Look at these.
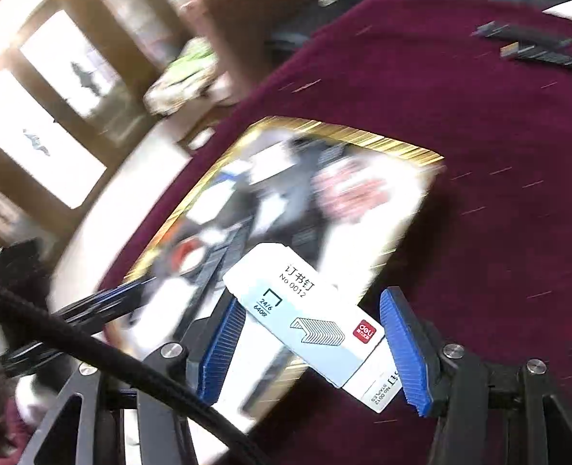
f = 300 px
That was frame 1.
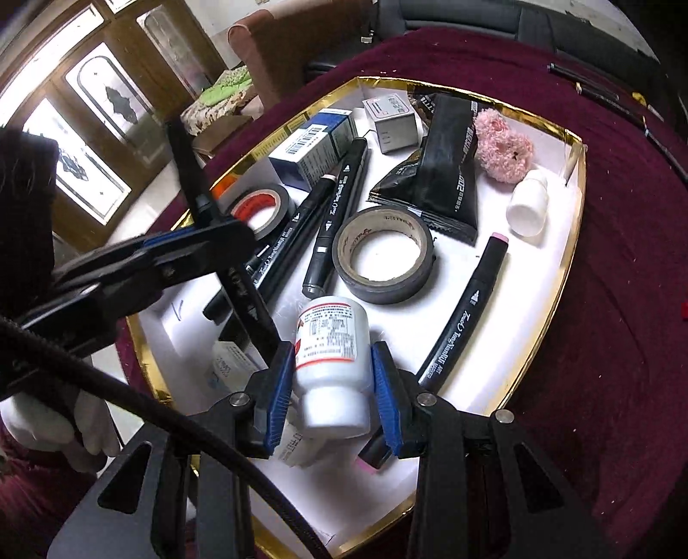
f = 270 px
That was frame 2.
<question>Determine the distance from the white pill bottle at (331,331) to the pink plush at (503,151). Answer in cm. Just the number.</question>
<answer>16.5</answer>
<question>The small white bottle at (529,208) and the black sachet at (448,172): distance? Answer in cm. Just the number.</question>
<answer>5.7</answer>
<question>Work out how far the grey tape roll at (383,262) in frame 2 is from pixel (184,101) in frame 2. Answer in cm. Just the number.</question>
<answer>324.3</answer>
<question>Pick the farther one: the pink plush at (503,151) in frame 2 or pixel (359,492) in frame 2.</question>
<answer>pink plush at (503,151) in frame 2</answer>
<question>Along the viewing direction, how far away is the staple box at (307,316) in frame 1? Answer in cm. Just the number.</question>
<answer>11.5</answer>
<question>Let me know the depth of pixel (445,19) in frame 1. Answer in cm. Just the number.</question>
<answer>36.0</answer>
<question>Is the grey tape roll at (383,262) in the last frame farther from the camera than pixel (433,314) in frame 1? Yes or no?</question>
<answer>no</answer>
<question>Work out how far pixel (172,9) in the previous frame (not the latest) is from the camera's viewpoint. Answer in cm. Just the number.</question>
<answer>238.2</answer>
